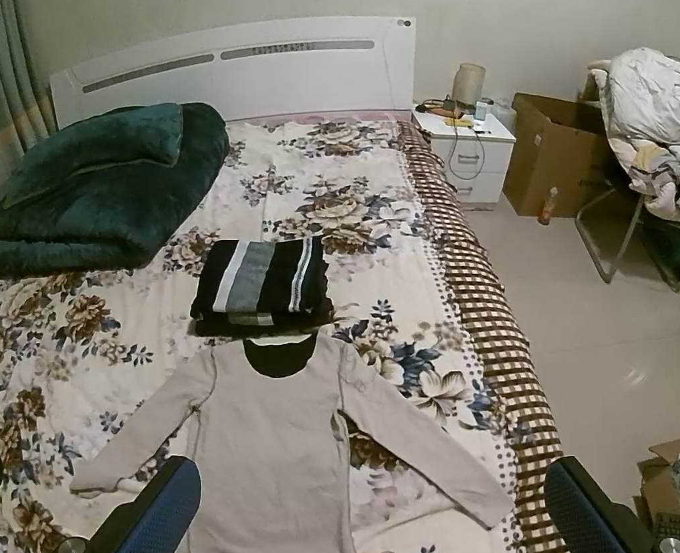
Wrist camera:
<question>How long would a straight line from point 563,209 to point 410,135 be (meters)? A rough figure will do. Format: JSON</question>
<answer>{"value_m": 1.0}</answer>
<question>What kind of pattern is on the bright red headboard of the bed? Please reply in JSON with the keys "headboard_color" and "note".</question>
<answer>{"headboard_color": "white", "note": "The headboard is white, not bright red, and has long narrow decorative strips across it."}</answer>
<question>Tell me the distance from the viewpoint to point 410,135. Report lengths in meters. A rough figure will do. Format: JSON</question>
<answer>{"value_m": 1.6}</answer>
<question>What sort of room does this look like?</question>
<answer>It looks like a bedroom, with a large bed taking up most of the view.</answer>
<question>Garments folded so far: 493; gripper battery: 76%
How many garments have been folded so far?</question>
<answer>So far, 493 garments have been folded.</answer>
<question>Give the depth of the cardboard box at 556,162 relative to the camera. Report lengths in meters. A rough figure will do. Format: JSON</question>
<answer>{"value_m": 1.8}</answer>
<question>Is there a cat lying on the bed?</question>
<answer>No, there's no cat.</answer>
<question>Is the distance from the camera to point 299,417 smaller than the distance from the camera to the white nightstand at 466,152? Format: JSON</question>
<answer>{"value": true}</answer>
